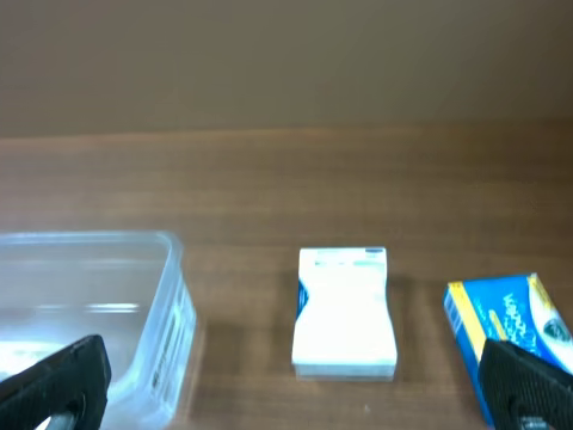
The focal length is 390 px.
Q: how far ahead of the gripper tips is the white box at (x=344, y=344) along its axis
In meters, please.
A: Close to 0.157m.
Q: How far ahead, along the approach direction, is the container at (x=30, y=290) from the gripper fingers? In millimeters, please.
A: Estimated 230mm.
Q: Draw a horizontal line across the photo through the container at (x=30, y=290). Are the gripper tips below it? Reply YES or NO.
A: YES.
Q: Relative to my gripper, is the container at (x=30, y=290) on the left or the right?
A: The container at (x=30, y=290)? left.
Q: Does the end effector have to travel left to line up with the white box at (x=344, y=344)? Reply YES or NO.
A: NO
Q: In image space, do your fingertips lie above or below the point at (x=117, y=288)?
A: The fingertips appear below the point at (x=117, y=288) in the picture.
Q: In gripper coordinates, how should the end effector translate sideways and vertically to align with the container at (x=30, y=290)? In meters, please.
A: It's 0.264m left and 0.149m down.
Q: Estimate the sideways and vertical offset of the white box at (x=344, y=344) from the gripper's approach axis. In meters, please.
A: You'd move 0.030m right and 0.144m down.
